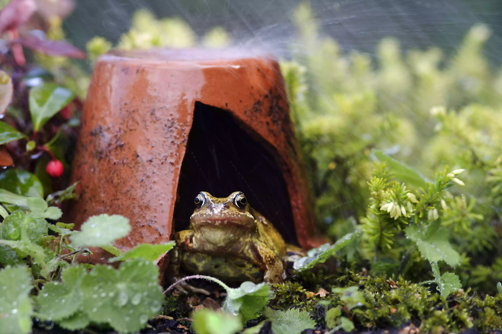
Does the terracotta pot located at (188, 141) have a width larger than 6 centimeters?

yep

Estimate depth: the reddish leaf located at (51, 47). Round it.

Maybe 30 centimeters.

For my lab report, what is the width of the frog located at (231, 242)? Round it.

4 centimeters or so.

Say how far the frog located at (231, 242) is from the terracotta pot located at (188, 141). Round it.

Around 5 centimeters.

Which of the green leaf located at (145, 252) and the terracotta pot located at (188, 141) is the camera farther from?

The terracotta pot is the farther one.

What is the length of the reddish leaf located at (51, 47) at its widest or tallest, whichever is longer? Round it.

About 4 centimeters.

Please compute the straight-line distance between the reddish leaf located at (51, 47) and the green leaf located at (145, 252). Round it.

~16 centimeters

